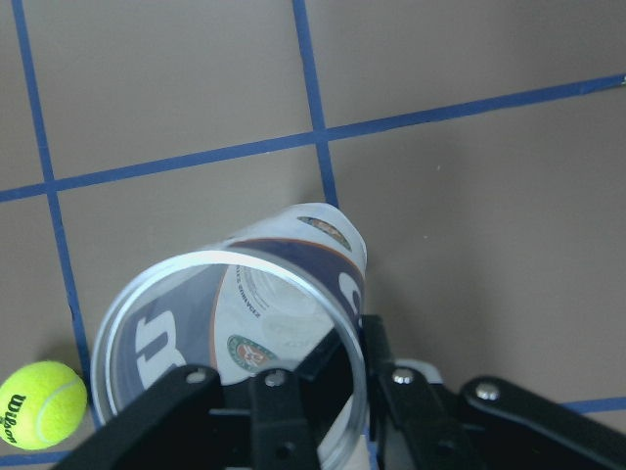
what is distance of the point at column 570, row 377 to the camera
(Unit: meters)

0.343 meters

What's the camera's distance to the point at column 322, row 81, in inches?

13.7 inches

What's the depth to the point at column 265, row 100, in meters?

0.355 meters

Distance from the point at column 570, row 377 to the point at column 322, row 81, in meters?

0.292 meters

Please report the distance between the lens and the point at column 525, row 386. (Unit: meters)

0.348 meters

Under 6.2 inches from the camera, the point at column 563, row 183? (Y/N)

N

